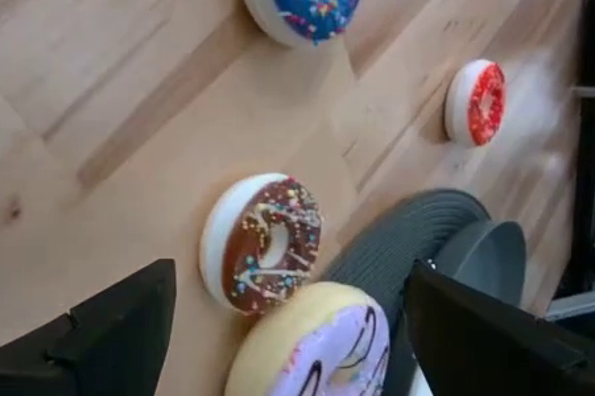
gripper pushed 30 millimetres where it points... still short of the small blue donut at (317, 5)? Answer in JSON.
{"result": true}

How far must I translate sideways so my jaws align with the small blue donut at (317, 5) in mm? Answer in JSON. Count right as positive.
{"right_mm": 7}

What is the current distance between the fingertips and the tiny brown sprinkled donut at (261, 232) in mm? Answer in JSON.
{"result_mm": 30}

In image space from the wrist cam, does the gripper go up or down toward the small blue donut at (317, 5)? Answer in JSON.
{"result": "up"}

